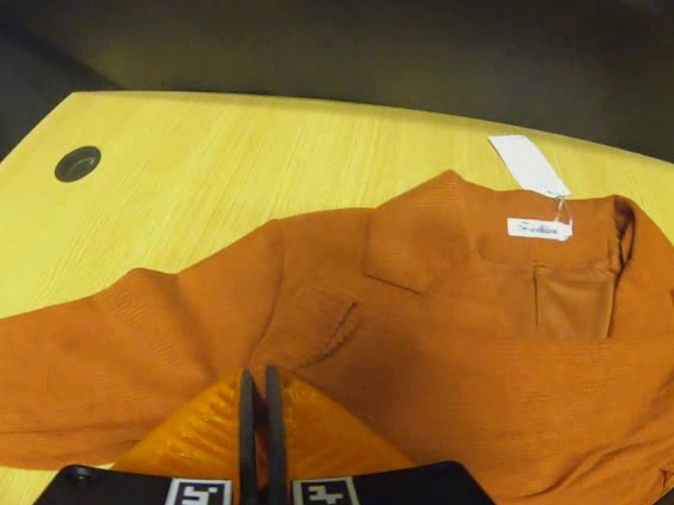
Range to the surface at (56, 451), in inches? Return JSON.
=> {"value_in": 7}
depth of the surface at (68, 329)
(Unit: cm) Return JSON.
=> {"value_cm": 22}
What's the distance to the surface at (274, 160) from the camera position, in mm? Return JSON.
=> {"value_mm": 321}
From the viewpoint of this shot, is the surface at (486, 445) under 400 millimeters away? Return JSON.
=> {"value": true}
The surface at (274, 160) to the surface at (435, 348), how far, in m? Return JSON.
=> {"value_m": 0.22}
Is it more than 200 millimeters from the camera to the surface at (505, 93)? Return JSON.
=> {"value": true}
